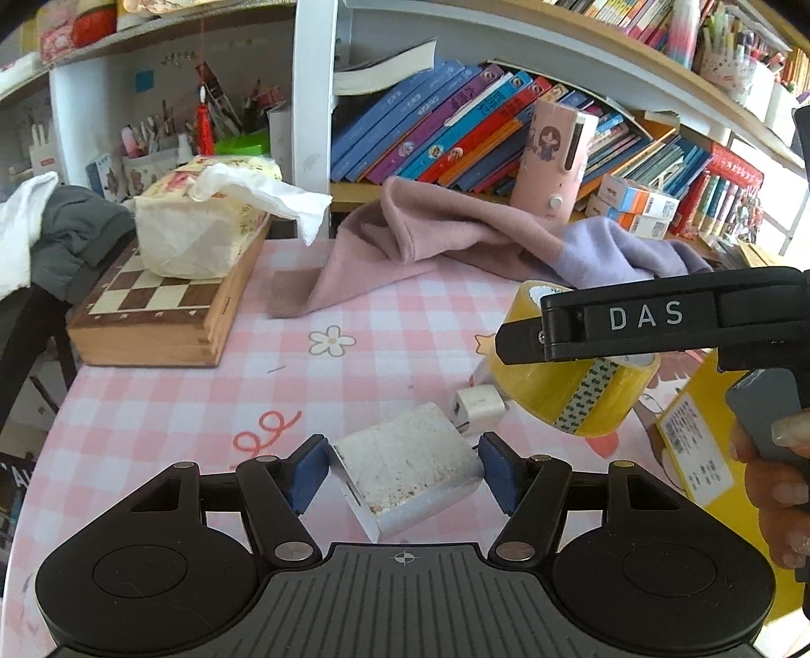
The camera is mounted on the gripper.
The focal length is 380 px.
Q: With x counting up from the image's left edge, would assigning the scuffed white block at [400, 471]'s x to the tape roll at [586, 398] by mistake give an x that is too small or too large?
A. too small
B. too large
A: A
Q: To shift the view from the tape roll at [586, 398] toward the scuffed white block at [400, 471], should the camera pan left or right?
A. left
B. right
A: A
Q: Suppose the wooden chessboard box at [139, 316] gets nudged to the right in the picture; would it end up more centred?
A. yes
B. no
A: A
